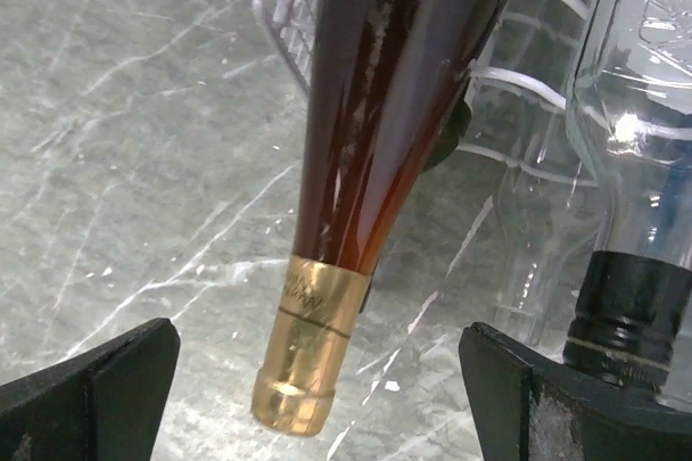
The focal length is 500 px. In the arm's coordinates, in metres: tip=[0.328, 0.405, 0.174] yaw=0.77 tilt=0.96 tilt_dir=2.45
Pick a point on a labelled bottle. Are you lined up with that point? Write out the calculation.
Labelled bottle: pixel (396, 46)
Spot straight below the gripper: (327, 330)
Error right in the picture ≈ 0.024 m
Error up in the picture ≈ 0.091 m
Picture right, in the arm's axes = (cos(yaw), sin(yaw)) = (cos(0.77), sin(0.77)) = (0.718, 0.696)
Picture up, in the arm's axes = (-sin(yaw), cos(yaw)) = (-0.696, 0.718)
Move = error right × picture right + error up × picture up = 0.024 × (0.718, 0.696) + 0.091 × (-0.696, 0.718) = (-0.046, 0.082) m
Goal = tip + move = (0.328, 0.405) + (-0.046, 0.082) = (0.282, 0.487) m
Length of the move = √((-0.046)² + 0.082²) = 0.094 m
Lined up (within 0.02 m)? 0.094 ≥ 0.02, so no
